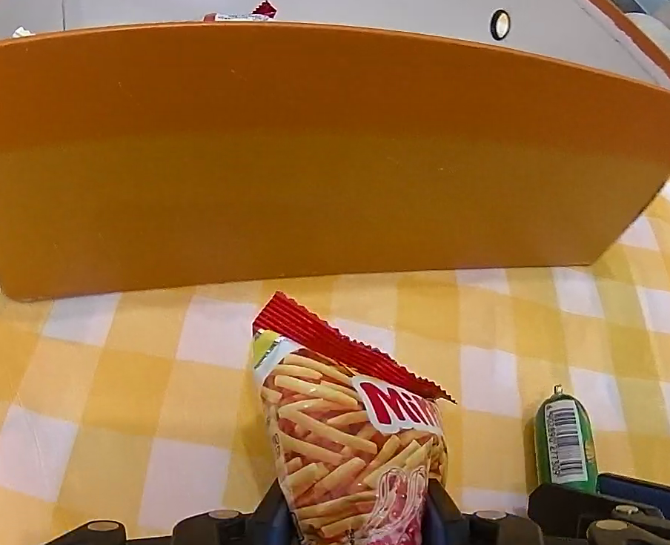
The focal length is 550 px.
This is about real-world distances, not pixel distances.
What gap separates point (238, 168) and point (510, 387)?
0.138m

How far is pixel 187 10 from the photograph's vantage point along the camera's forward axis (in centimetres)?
31.9

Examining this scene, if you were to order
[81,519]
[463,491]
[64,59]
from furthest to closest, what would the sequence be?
[463,491] → [81,519] → [64,59]

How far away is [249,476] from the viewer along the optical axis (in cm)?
17.5

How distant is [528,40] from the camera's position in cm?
32.2

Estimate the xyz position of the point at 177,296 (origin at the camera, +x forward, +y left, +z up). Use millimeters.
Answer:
(213, 62, -8)

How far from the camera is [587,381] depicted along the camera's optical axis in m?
0.229

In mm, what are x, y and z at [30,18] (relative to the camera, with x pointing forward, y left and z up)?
(215, 143, 126)

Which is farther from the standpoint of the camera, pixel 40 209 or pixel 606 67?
pixel 606 67

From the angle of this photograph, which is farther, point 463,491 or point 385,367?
point 463,491

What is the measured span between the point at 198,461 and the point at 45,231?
0.312ft

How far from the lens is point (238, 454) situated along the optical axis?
179 mm

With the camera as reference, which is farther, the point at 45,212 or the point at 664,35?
the point at 664,35

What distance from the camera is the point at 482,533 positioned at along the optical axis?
98mm

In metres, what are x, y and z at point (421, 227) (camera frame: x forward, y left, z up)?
(0.221, -0.034, 0.018)

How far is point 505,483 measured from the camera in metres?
0.191

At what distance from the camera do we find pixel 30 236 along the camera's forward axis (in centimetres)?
17.3

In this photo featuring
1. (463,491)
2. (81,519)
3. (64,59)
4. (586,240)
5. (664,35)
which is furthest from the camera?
(664,35)

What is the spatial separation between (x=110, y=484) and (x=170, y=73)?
129 millimetres

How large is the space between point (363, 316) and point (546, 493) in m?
0.102

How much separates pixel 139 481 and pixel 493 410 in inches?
5.39

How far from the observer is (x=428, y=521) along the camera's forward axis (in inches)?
4.43

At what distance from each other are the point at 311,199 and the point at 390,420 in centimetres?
9.0
